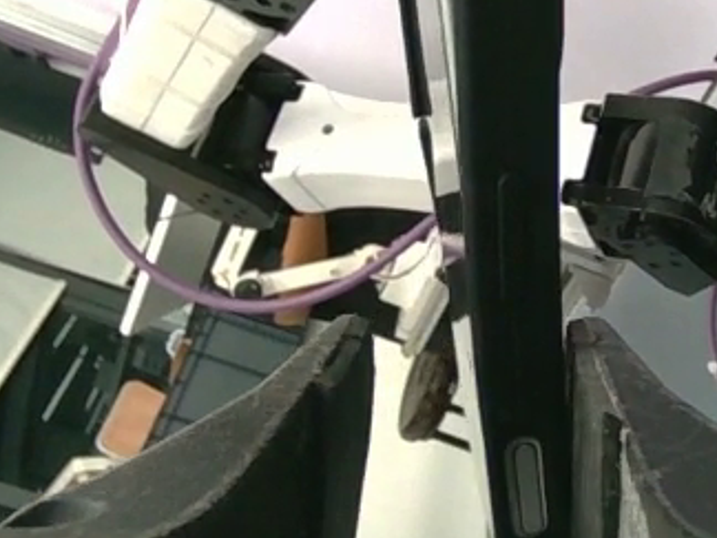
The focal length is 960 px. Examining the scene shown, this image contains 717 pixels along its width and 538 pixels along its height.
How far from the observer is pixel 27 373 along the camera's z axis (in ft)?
10.458

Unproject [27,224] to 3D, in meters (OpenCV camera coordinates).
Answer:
(-1.081, -0.154, 3.410)

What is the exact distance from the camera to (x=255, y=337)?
2800 mm

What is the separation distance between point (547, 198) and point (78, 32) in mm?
788

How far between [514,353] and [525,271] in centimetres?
1.1

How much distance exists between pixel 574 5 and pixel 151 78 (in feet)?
1.311

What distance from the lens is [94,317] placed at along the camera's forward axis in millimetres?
3316

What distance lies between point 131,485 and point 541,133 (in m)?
0.060

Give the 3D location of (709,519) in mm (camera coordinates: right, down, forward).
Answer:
(25, 18, 66)

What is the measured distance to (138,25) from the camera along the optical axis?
454 mm

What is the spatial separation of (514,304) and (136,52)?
1.278 feet

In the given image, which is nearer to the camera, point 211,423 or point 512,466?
point 211,423

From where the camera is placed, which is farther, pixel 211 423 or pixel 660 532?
pixel 211 423

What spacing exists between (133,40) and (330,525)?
1.270 feet

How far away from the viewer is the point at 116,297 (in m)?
3.364

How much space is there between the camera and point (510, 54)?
109 mm

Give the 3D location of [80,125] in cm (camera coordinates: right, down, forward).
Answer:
(-14.8, -7.9, 54.9)

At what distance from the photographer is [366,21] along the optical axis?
805 mm

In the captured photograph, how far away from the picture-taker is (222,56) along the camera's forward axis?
44.7 centimetres

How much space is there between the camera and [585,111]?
1.567ft

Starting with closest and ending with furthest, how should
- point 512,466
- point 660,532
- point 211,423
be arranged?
point 660,532, point 211,423, point 512,466

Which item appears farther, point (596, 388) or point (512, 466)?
point (512, 466)

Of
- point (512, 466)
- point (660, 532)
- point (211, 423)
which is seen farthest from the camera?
point (512, 466)
